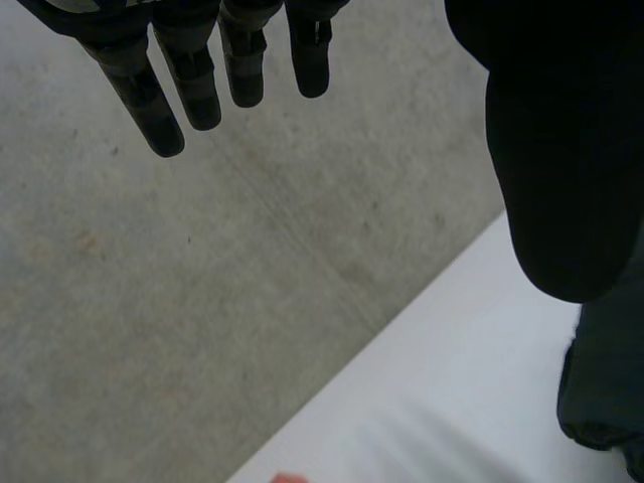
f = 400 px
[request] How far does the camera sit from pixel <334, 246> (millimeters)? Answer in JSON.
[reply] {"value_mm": 661}
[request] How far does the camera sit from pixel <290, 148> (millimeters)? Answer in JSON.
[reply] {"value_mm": 654}
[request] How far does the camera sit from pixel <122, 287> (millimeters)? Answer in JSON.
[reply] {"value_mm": 582}
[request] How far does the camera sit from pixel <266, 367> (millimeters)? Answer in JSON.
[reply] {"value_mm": 624}
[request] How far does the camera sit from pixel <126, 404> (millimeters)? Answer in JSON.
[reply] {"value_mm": 574}
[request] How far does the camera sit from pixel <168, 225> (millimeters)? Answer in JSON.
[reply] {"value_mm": 602}
